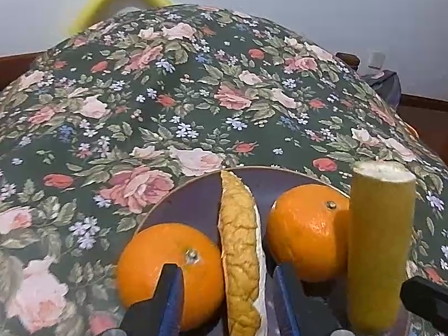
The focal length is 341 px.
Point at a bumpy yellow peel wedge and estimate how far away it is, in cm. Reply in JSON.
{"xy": [238, 256], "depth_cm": 17.5}
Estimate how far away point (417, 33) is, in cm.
150.3
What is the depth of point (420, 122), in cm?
176.0
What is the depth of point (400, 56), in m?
1.603
